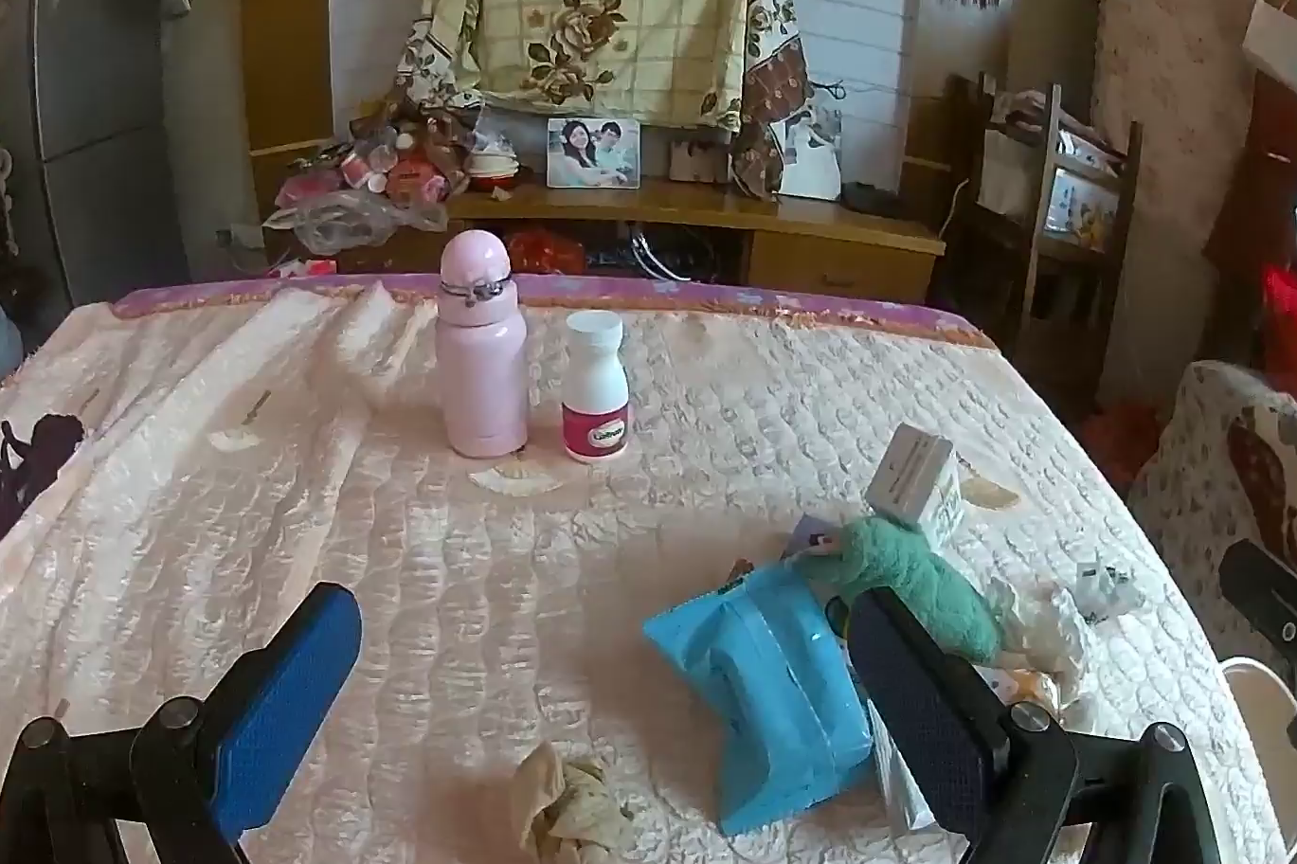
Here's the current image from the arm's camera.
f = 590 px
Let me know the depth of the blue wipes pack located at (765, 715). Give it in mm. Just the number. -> 227
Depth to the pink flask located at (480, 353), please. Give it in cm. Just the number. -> 38.4
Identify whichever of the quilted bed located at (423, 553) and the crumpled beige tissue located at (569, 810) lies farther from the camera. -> quilted bed
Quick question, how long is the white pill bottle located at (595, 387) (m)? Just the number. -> 0.107
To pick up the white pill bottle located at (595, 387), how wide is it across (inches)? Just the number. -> 1.8
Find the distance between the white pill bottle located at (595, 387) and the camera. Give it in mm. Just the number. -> 400
